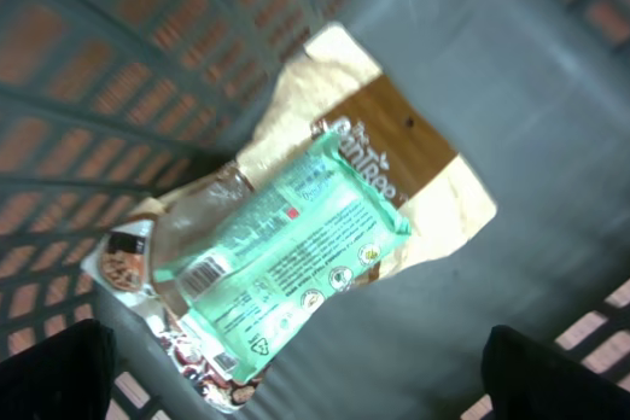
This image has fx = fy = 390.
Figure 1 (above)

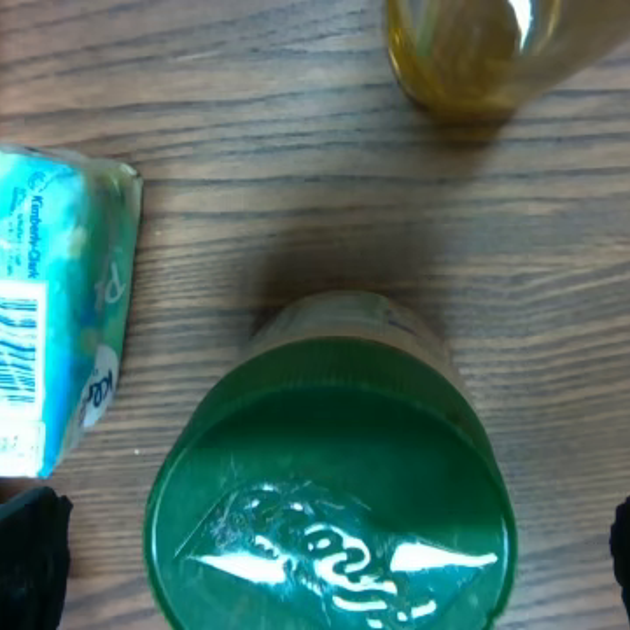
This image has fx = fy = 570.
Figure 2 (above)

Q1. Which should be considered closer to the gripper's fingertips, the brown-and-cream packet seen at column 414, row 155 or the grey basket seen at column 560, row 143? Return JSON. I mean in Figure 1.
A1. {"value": "brown-and-cream packet"}

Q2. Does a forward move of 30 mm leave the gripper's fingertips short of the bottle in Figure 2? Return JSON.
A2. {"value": true}

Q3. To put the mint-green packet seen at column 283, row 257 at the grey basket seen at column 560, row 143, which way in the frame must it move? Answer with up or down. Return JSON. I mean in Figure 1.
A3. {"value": "up"}

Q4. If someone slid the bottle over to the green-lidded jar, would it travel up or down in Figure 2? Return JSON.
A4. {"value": "down"}

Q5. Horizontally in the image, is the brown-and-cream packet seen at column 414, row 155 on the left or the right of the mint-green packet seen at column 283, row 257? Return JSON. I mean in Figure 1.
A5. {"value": "right"}

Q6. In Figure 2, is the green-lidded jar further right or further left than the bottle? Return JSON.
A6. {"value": "left"}

